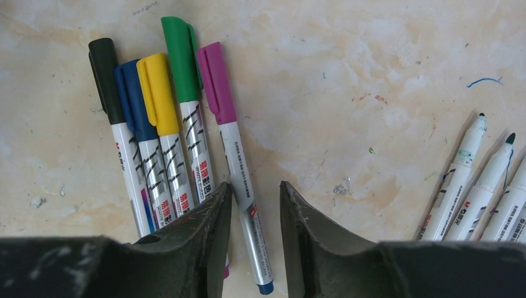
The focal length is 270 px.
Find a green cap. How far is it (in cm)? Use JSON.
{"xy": [180, 37], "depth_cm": 13.1}
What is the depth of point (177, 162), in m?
0.140
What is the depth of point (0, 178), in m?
0.146
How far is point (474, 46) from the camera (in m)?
0.148
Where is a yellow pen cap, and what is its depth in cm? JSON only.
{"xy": [152, 68], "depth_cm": 13.2}
